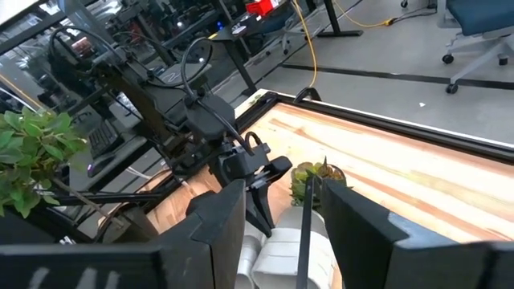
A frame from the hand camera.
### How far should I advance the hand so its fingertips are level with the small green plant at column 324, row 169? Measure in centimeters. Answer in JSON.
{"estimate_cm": 32.1}

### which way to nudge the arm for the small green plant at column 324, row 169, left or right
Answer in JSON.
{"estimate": "right"}

